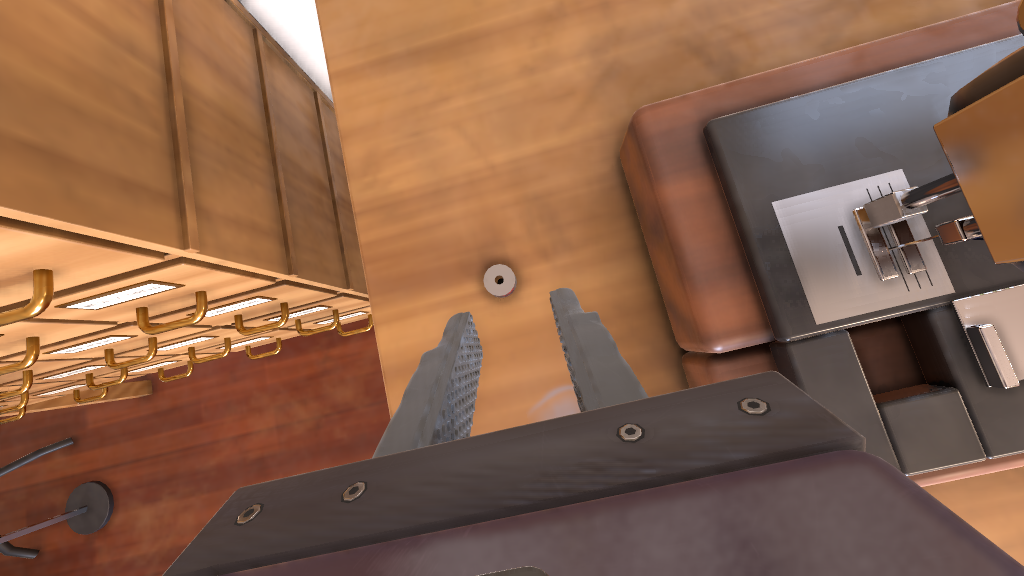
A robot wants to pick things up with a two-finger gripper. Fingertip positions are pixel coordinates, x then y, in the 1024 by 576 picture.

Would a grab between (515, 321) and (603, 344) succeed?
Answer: No

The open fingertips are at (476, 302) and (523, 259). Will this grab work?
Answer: Yes

